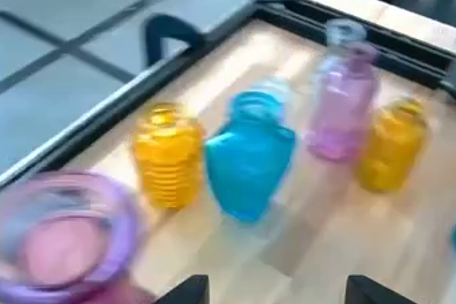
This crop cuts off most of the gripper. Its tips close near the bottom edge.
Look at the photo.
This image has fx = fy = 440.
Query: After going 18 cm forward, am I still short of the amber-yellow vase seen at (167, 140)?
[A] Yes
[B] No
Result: A
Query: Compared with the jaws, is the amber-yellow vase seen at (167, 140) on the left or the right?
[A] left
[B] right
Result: A
